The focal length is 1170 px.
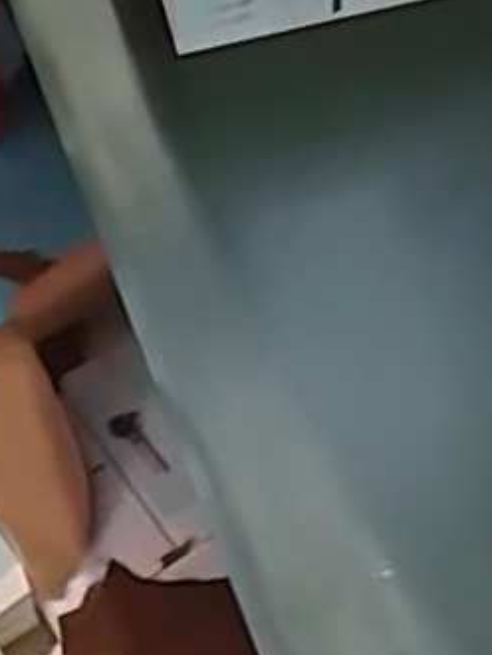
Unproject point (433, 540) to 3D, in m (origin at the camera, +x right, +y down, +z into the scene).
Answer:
(0.075, 0.085, 0.471)

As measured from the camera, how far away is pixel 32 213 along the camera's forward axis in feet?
4.815

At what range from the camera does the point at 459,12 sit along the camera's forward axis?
1.619 feet

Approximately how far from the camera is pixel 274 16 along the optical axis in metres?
0.481

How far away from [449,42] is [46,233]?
1055 mm

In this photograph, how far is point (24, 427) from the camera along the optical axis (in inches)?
45.42

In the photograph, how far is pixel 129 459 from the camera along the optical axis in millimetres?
1135

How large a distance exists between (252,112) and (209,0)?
0.191 feet

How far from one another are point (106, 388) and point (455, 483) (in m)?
0.760

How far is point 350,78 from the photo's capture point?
0.498 meters

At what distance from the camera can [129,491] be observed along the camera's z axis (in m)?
1.129

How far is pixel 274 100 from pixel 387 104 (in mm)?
49

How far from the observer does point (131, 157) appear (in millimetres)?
469

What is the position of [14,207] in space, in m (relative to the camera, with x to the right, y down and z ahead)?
(-0.288, -0.150, 1.458)

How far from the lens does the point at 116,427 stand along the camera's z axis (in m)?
1.148

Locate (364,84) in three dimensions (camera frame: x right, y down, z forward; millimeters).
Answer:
(51, -104, 497)
